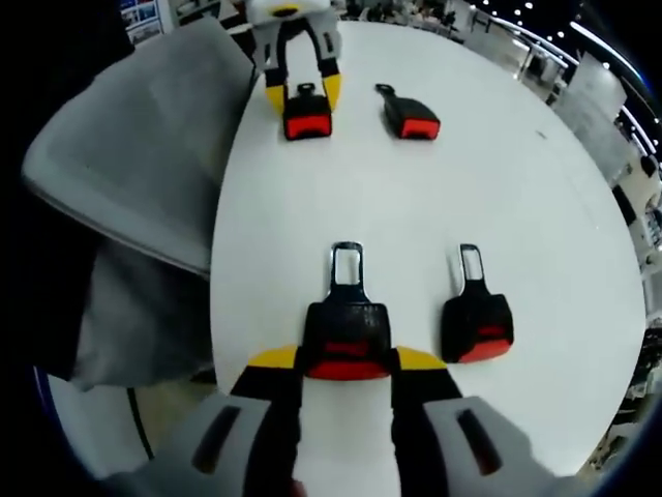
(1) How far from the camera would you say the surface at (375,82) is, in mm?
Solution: 283 millimetres.
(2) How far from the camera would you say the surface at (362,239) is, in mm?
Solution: 163 millimetres.
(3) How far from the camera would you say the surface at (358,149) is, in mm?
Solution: 203 millimetres.
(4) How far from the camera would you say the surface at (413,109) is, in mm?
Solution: 195 millimetres.
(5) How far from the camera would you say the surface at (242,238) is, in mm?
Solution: 162 millimetres.
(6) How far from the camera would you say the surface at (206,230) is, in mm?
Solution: 171 millimetres.
